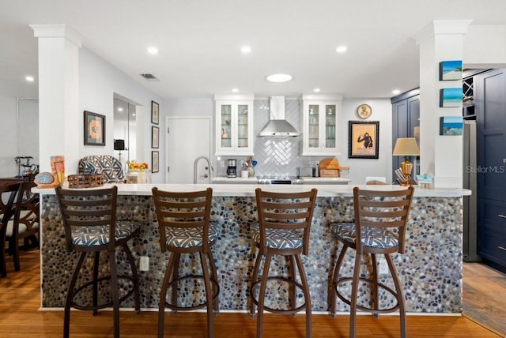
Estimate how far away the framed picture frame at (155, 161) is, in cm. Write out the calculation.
Opposite edges: (155, 150), (155, 173)
Real size ≈ 40.0 cm
Size in the image = 173 - 150 = 23 px
Focal length ≈ 280 px
Depth = focal length * real size / size in the image = 280 * 40.0 / 23 = 487.0 cm
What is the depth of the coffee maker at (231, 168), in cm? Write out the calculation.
Opposite edges: (231, 159), (231, 177)
Real size ≈ 34.6 cm
Size in the image = 177 - 159 = 18 px
Depth = focal length * real size / size in the image = 280 * 34.6 / 18 = 538.2 cm
